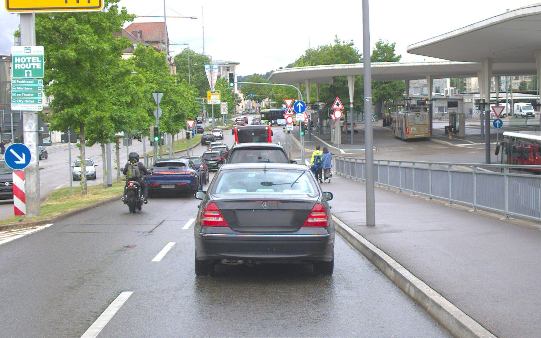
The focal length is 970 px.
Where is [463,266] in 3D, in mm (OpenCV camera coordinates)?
(2262, 1164, 11231)

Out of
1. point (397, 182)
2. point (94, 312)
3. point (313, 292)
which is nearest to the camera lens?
point (94, 312)

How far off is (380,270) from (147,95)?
38.6 metres

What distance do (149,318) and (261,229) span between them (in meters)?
2.23

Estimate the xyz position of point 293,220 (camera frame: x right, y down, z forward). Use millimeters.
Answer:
(275, 611, 10835)

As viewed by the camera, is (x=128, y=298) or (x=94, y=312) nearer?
(x=94, y=312)

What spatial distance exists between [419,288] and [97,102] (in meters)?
24.5

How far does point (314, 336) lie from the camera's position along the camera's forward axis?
803 cm

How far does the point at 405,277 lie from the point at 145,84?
135 ft

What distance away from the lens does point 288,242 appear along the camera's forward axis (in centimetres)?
1073

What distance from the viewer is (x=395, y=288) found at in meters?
11.1

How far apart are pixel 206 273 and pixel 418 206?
1213cm

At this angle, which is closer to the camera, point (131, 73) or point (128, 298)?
point (128, 298)

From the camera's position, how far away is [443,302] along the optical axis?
8.89m

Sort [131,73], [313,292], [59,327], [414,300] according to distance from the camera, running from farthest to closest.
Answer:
[131,73] > [313,292] > [414,300] > [59,327]

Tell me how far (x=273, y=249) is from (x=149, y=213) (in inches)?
550

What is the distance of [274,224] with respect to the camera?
10.8 m

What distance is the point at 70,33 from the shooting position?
108 feet

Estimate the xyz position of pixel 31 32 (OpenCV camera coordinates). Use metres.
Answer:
(-8.03, -4.49, 32.74)

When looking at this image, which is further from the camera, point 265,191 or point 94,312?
point 265,191

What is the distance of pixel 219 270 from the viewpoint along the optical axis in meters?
11.4

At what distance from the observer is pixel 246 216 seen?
10.8 metres

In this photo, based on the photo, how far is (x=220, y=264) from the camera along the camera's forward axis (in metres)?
11.4
